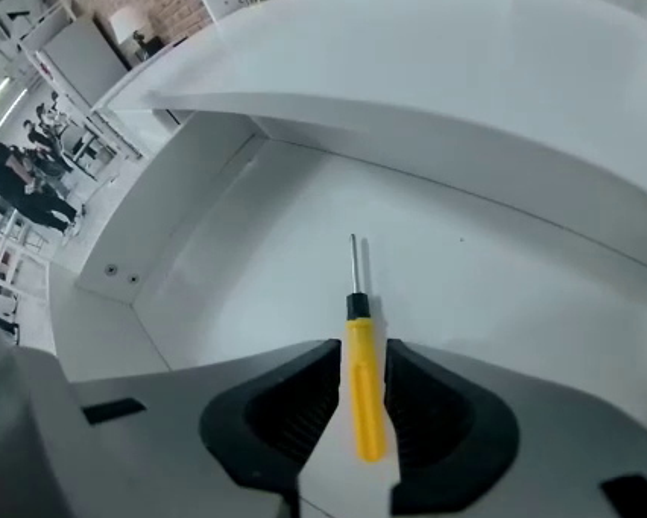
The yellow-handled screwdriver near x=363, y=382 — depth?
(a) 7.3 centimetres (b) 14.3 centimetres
b
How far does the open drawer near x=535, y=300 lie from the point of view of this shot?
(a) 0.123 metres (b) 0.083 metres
a
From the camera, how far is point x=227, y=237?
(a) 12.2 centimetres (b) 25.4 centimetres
b
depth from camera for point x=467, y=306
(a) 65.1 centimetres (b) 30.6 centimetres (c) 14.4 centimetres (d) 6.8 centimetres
c
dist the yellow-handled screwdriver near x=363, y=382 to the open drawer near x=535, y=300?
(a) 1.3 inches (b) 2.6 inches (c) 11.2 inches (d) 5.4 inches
d
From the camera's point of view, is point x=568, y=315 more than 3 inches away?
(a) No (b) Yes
b
